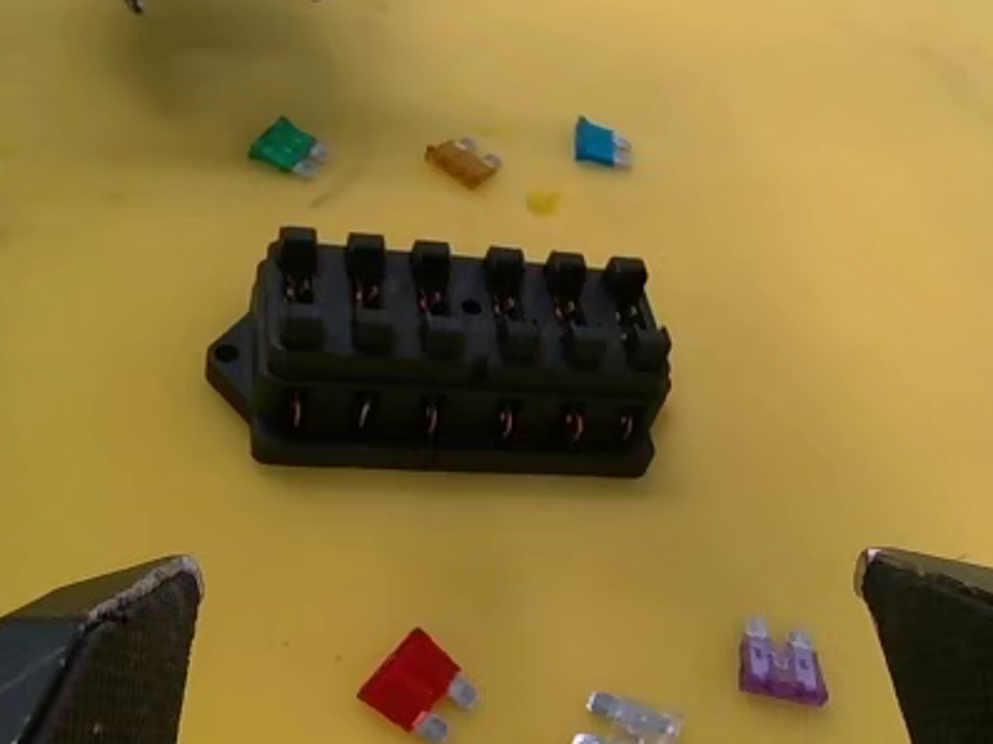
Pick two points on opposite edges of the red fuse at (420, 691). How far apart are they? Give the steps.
True size ~ 1.6 cm
Edge pixels: (395, 720), (451, 659)
Apparent size = sqrt((451 - 395)**2 + (720 - 659)**2) = 83 px
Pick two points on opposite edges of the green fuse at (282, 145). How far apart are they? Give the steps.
True size ~ 1.8 cm
Edge pixels: (262, 133), (317, 168)
Apparent size = sqrt((317 - 262)**2 + (168 - 133)**2) = 65 px
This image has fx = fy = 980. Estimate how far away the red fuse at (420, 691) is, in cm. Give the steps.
Depth = focal length * true size / apparent size = 980 * 1.6 / 83 = 18.9 cm
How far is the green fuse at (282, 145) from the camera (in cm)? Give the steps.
Depth = focal length * true size / apparent size = 980 * 1.8 / 65 = 27.1 cm
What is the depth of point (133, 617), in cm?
8.3
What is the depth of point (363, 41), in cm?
32.4
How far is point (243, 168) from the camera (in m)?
0.275
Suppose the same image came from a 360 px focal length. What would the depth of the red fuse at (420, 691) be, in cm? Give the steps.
Depth = focal length * true size / apparent size = 360 * 1.6 / 83 = 6.9 cm
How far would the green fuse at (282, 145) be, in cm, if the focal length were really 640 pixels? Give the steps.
Depth = focal length * true size / apparent size = 640 * 1.8 / 65 = 17.7 cm
